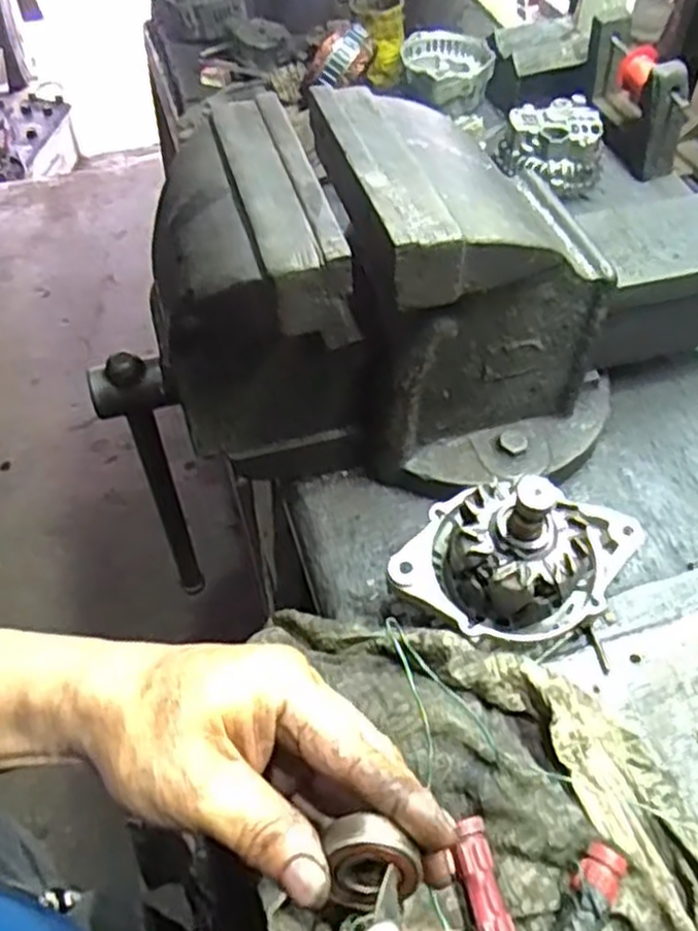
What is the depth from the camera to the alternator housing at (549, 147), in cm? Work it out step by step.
Opposite edges: (497, 147), (603, 147)
Physical size across the line of sight ≈ 12.9 cm
Size in pixels = 603 − 497 = 106 px
Focal length ≈ 760 px
Distance = focal length × physical size ÷ size in pixels = 760 × 12.9 ÷ 106 = 92.5 cm
